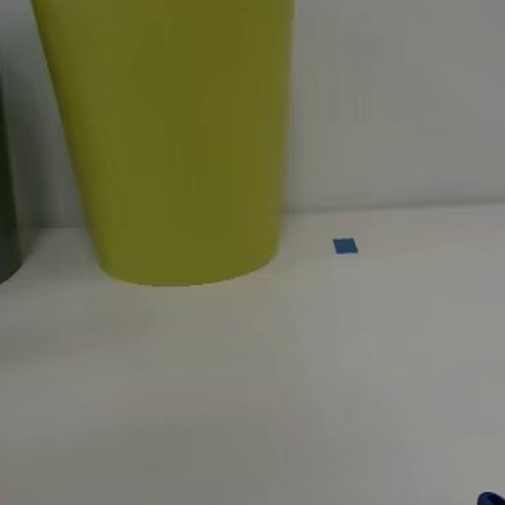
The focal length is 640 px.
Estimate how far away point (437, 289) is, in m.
0.470
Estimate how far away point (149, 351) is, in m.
0.407
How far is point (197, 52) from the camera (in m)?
0.412
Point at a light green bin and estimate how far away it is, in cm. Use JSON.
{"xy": [173, 98], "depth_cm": 42.5}
